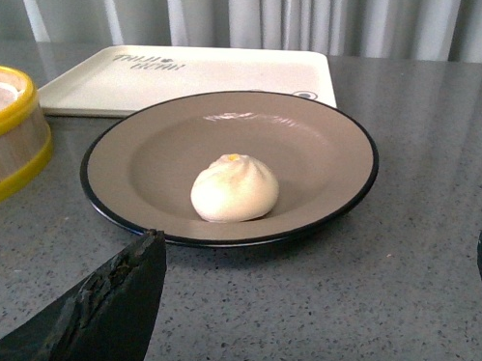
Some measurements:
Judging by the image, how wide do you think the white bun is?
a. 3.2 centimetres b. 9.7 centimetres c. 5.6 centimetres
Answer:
c
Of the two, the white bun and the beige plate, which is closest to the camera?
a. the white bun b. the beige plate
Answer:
a
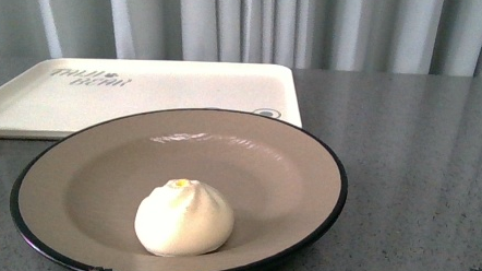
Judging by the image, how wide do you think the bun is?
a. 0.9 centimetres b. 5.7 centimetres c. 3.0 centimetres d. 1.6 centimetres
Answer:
b
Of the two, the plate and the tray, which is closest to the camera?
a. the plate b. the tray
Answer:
a
